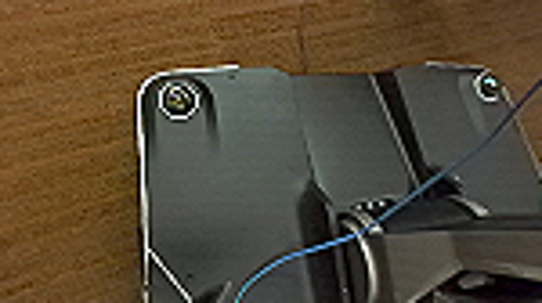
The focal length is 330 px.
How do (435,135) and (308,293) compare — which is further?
(435,135)

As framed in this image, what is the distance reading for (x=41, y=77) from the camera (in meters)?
0.646

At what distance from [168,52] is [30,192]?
0.364 metres

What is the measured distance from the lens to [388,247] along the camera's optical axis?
33.5 centimetres

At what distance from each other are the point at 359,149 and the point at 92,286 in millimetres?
536

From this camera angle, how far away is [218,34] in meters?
0.756

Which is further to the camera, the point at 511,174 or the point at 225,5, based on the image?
the point at 225,5

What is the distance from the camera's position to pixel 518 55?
927 mm

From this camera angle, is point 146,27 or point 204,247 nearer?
point 204,247

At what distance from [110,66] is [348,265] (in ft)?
1.872

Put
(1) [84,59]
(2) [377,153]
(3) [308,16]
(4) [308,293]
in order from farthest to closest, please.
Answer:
(3) [308,16]
(1) [84,59]
(2) [377,153]
(4) [308,293]

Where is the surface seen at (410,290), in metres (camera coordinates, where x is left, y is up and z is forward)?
(-0.137, -0.138, 0.318)

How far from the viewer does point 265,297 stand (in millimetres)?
383

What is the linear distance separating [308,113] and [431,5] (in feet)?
2.105

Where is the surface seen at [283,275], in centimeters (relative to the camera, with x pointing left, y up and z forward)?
(-1.5, -15.1, 39.3)

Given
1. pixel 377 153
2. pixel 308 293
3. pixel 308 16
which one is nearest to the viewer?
pixel 308 293

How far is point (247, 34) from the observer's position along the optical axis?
2.562 ft

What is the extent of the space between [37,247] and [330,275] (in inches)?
20.40

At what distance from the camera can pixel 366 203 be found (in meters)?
0.481

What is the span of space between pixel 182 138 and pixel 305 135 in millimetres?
188

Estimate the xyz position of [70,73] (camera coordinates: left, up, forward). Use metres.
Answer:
(0.392, 0.152, 0.648)

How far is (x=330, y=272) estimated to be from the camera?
403 millimetres

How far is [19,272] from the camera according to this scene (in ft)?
1.886
